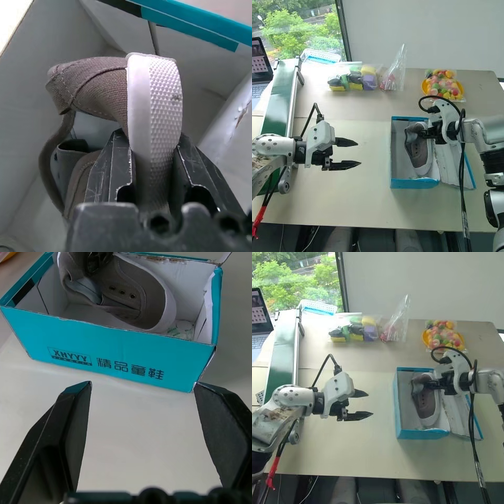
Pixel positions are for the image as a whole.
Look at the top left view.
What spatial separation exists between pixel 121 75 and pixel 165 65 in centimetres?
1.7

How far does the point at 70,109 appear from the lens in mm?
106

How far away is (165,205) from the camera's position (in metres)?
0.076

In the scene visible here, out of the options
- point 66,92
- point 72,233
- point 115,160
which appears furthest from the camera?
point 66,92

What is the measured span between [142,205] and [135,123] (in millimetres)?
30

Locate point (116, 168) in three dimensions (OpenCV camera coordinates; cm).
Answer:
(-0.3, 1.3, 6.4)

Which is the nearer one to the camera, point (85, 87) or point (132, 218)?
point (132, 218)

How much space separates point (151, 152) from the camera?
0.069 meters

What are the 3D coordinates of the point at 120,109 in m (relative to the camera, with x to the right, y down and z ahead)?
(-0.002, -0.006, 0.078)

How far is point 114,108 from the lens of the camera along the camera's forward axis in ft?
0.261

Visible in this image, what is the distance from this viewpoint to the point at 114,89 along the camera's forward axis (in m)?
0.079

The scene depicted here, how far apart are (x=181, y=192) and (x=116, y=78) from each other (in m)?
0.048

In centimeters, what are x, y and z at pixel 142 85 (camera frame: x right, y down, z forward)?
(0.6, -1.3, 6.8)

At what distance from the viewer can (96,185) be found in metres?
0.060

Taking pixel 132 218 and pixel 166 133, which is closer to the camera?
pixel 132 218

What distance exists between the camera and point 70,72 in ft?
0.318

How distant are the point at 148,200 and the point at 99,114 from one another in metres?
0.042

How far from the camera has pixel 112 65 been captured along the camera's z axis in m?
0.088

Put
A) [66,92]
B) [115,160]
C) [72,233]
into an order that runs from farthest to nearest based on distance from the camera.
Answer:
[66,92] → [115,160] → [72,233]

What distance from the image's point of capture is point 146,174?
7.2cm

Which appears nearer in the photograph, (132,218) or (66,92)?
(132,218)
